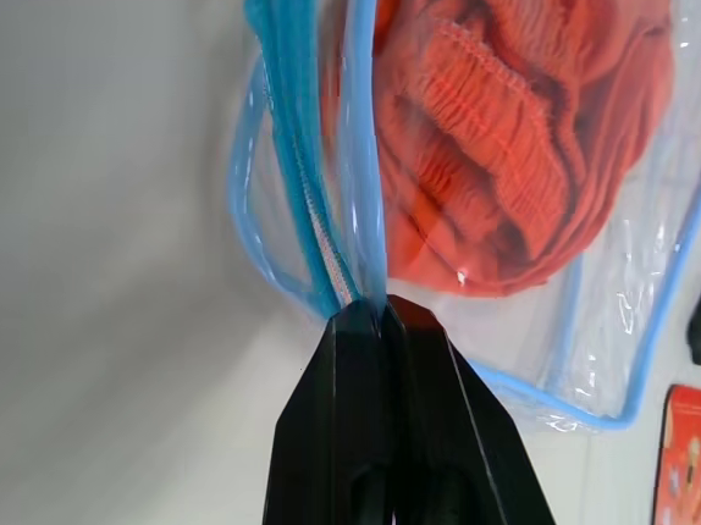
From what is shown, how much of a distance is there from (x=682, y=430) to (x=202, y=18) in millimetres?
411

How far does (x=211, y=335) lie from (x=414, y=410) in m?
0.065

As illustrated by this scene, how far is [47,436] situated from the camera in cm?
9.1

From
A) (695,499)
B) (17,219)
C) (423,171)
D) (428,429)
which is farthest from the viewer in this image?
(695,499)

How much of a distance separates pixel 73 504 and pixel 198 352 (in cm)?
3.9

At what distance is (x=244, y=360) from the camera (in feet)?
0.389

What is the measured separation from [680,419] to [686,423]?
0.013 m

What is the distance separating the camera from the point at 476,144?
13.1 cm

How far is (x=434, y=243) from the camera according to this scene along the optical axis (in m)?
0.136

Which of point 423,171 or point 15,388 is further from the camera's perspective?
point 423,171

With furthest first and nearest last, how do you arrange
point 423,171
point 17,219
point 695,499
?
point 695,499 > point 423,171 > point 17,219

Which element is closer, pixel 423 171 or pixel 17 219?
pixel 17 219

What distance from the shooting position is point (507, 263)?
159mm

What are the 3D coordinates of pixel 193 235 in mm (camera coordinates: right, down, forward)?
(-36, -6, 109)

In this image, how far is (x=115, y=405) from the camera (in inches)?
3.91

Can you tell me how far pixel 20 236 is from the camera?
88mm

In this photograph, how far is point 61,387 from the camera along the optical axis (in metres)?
0.093

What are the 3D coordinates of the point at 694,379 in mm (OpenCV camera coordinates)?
(261, 89, 369)

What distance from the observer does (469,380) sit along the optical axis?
0.069 m

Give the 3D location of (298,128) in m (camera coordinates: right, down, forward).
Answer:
(-0.011, -0.027, 0.099)

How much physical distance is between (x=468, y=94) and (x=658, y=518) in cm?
34.9

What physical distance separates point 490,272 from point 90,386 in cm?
11.6

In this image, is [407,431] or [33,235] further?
[33,235]
